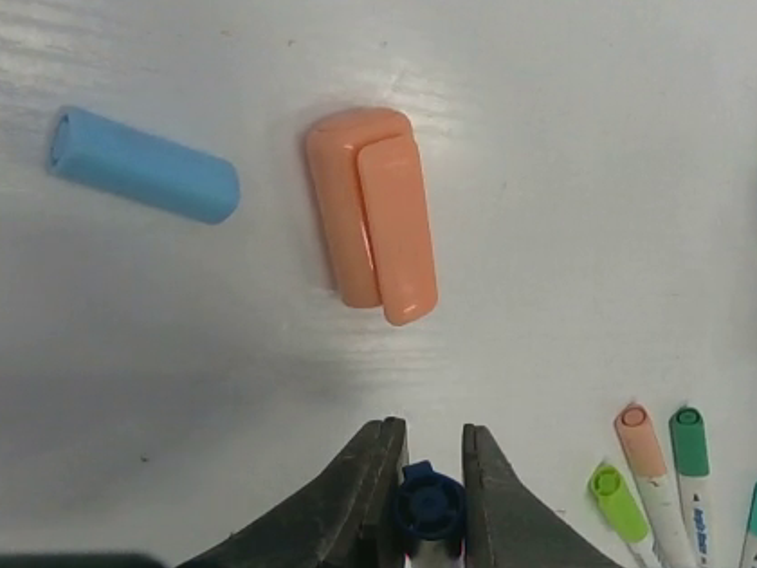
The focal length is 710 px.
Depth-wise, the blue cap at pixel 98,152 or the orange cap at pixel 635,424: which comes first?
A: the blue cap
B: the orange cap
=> A
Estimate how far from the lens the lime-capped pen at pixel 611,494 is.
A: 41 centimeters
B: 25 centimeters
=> B
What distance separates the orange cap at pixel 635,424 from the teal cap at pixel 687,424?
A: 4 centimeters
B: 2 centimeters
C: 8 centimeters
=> A
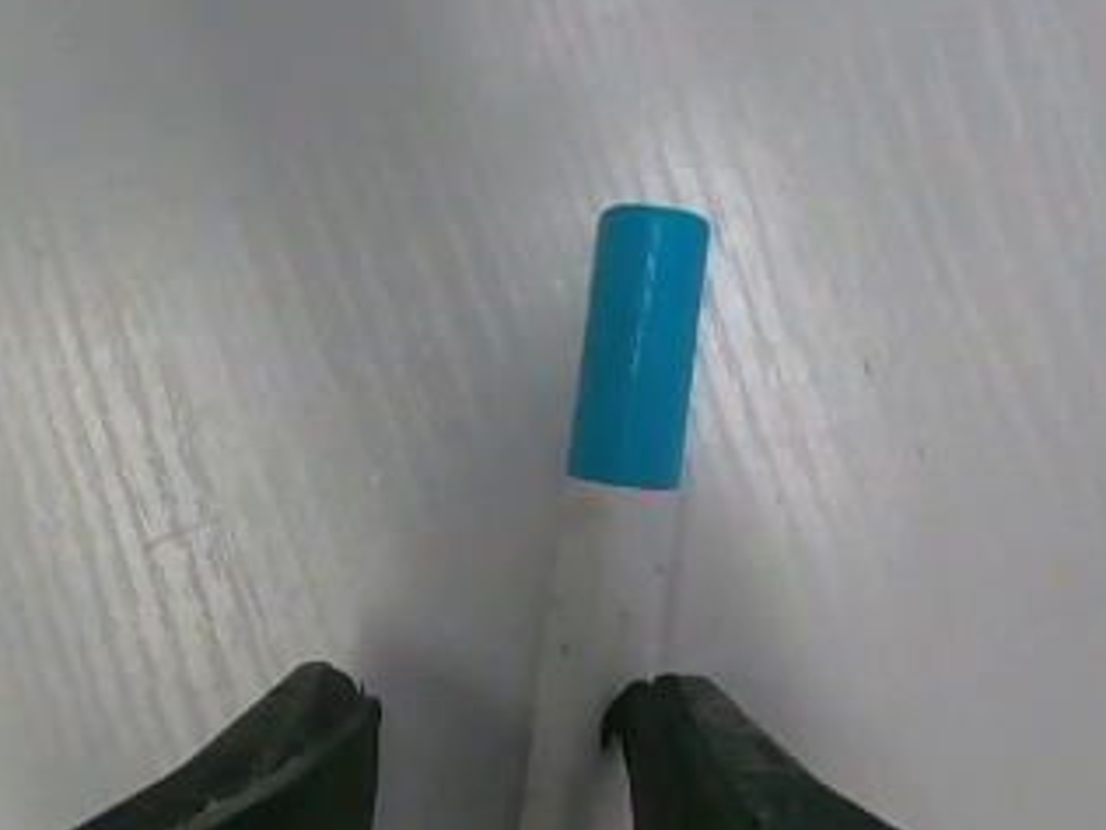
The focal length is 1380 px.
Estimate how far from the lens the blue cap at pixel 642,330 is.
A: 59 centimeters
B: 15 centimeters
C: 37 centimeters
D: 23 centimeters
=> B
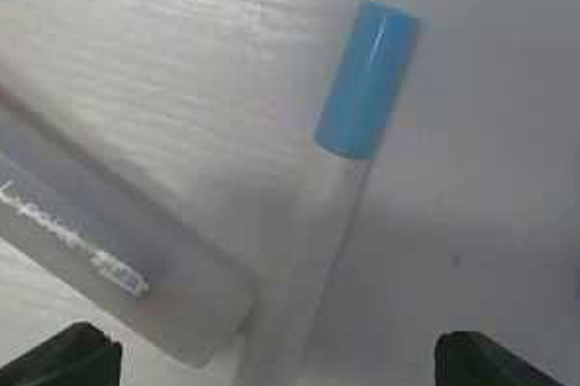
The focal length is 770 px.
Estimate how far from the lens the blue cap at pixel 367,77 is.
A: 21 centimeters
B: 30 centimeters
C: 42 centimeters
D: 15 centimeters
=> D
